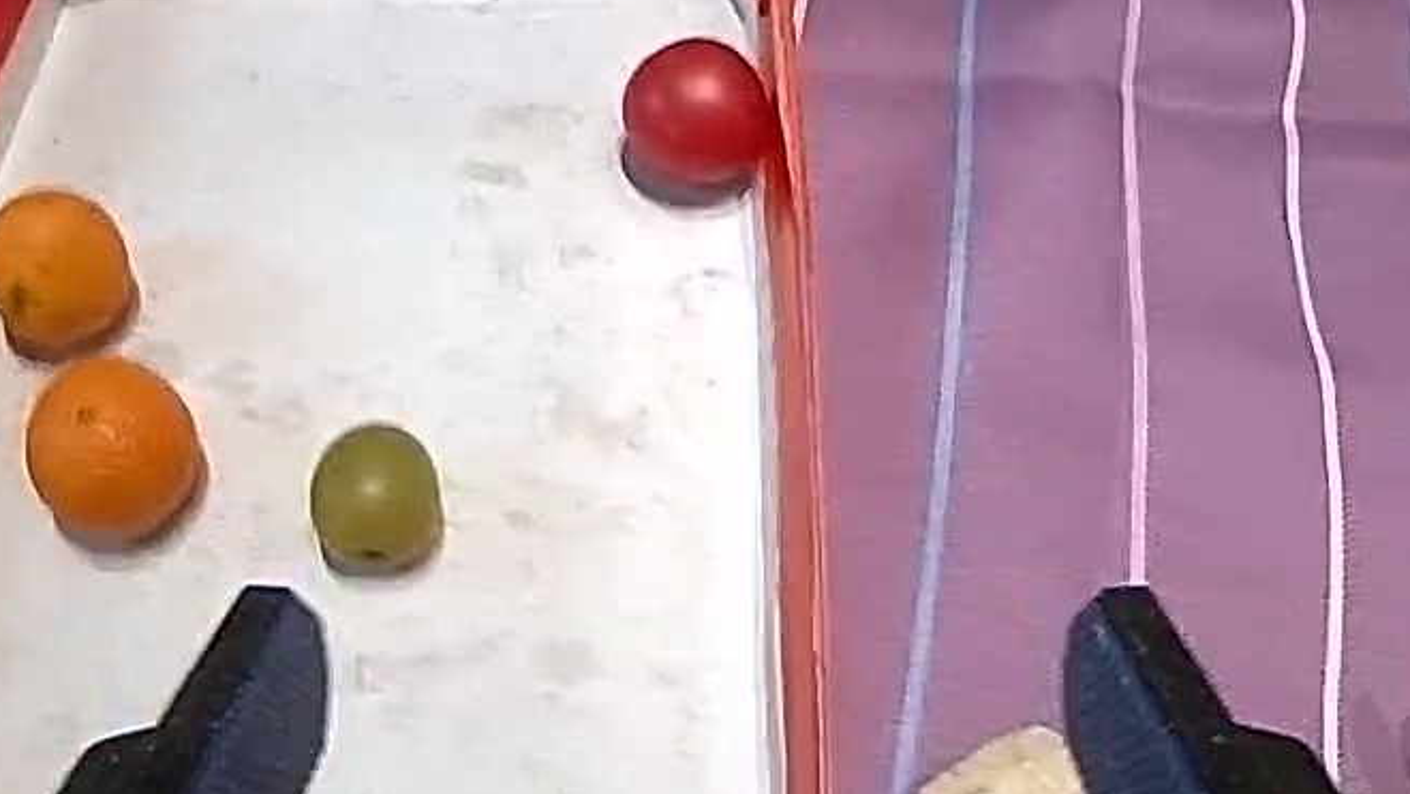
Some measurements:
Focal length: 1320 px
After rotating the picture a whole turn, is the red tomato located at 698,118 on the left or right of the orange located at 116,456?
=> right
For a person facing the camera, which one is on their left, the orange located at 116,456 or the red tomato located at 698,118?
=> the red tomato
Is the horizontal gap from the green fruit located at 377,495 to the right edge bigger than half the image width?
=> yes
